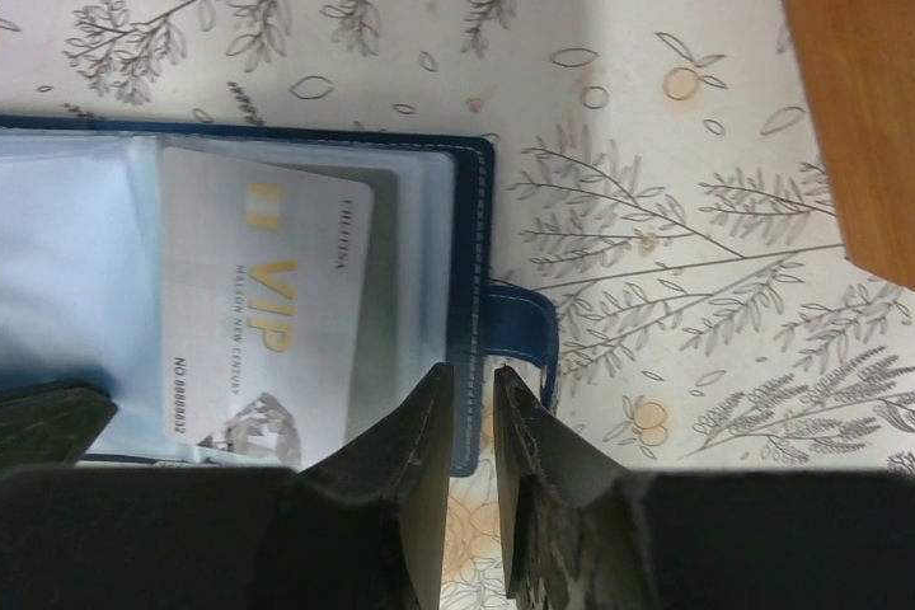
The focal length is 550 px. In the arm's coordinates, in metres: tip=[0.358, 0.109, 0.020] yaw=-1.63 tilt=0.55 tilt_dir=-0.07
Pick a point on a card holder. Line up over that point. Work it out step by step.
Card holder: pixel (502, 317)
Where the gripper would land: (472, 360)
Error right in the picture: about 0.008 m
Error up in the picture: about 0.013 m
Picture right, in the arm's axes = (cos(yaw), sin(yaw)) = (cos(-1.63), sin(-1.63)) = (-0.059, -0.998)
Picture up, in the arm's axes = (-sin(yaw), cos(yaw)) = (0.998, -0.059)
Move = error right * picture right + error up * picture up = 0.008 * (-0.059, -0.998) + 0.013 * (0.998, -0.059) = (0.013, -0.009) m
Goal = tip + move = (0.358, 0.109) + (0.013, -0.009) = (0.371, 0.100) m
Distance to move = sqrt(0.013^2 + (-0.009)^2) = 0.016 m
Lined up before the move (within 0.02 m)? 0.016 < 0.02, so yes
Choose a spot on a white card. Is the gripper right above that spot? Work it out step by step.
White card: pixel (266, 223)
Where the gripper would land: (472, 360)
Error right in the picture: about -0.053 m
Error up in the picture: about 0.043 m
Picture right, in the arm's axes = (cos(yaw), sin(yaw)) = (cos(-1.63), sin(-1.63)) = (-0.059, -0.998)
Picture up, in the arm's axes = (-sin(yaw), cos(yaw)) = (0.998, -0.059)
Move = error right * picture right + error up * picture up = -0.053 * (-0.059, -0.998) + 0.043 * (0.998, -0.059) = (0.046, 0.050) m
Goal = tip + move = (0.358, 0.109) + (0.046, 0.050) = (0.404, 0.159) m
Distance to move = sqrt(0.046^2 + 0.050^2) = 0.068 m
Lined up (within 0.02 m)? 0.068 >= 0.02, so no
